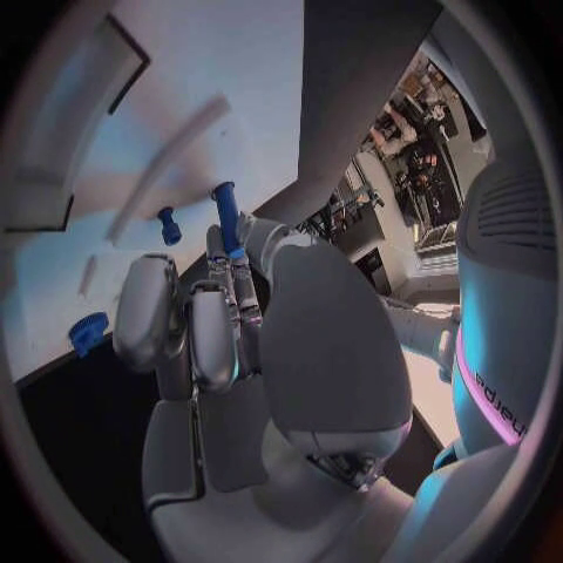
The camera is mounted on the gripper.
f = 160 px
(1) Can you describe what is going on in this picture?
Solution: A grey robotic hand with jointed fingers reaches toward a white table, with a blue cylindrical piece at its fingertips. Other small blue pieces lie on the table nearby. A cluttered work area is visible in the background, and part of a robot's body is at the right.
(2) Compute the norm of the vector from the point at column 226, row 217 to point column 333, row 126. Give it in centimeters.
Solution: 14.2 cm.
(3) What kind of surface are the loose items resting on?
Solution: A smooth white tabletop
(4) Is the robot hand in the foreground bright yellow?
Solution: No, it is grey.
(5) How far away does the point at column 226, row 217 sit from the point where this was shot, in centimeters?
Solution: 12.1 cm.
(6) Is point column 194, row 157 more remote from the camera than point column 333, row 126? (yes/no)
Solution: No.
